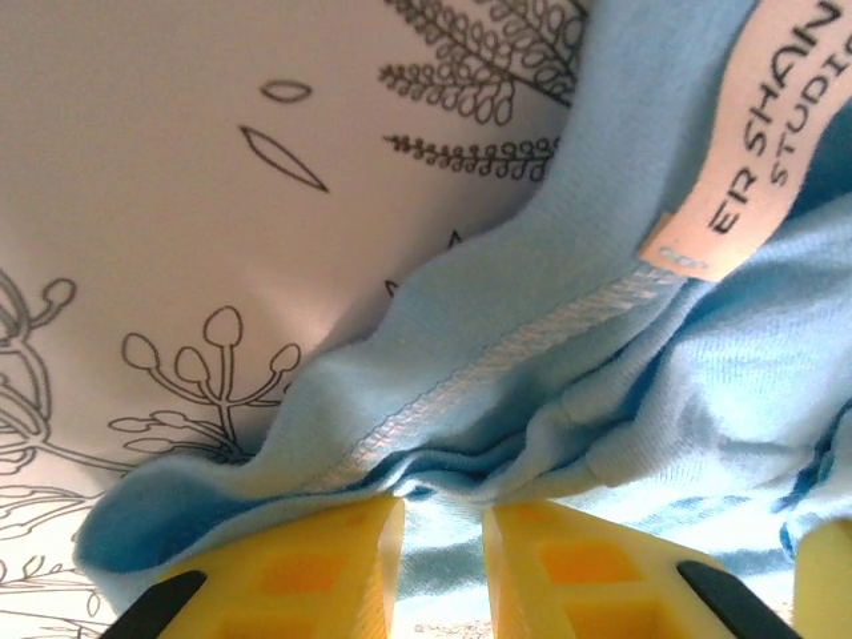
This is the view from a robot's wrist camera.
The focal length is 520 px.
What is the two-direction offset between the gripper axis and the neck label @ (752, 147)? right: 2.9 cm, up: 6.5 cm
In this picture, how far from the camera is the neck label @ (752, 147)? 5.0 cm
